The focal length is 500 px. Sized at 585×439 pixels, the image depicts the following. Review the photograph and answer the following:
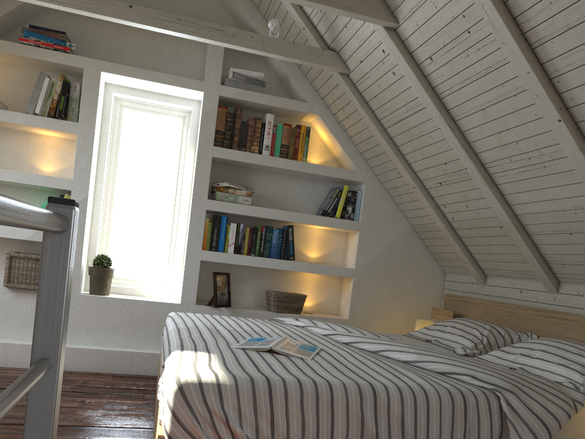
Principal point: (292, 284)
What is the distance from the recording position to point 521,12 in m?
1.68

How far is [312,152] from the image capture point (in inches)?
138

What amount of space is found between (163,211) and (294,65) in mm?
1296

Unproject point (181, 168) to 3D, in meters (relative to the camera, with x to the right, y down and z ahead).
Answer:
(-0.75, -0.78, 3.39)

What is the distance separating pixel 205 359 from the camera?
1573 millimetres

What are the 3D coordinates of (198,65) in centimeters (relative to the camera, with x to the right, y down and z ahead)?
(-61, -143, 329)

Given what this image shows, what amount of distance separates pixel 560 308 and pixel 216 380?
194cm

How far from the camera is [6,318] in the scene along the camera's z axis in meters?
2.92

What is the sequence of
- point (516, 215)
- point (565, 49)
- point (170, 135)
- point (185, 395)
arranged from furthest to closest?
point (170, 135)
point (516, 215)
point (565, 49)
point (185, 395)

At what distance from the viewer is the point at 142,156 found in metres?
3.39

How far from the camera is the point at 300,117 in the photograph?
3.40 meters

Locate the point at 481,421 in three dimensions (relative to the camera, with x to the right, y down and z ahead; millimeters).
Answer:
(590, 426, 1565)

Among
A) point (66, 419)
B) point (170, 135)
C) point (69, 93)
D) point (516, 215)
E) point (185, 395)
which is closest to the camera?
point (185, 395)

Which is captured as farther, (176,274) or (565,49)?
(176,274)

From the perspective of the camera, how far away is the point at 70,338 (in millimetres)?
3017

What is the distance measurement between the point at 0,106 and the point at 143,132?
2.75ft

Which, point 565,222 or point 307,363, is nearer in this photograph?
point 307,363

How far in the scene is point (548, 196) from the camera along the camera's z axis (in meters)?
2.19

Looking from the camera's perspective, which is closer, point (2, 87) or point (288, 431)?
point (288, 431)

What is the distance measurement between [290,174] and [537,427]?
2.38 meters

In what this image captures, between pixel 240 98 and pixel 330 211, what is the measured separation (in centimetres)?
93

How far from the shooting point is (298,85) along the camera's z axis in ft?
10.7

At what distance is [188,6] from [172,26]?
868 mm
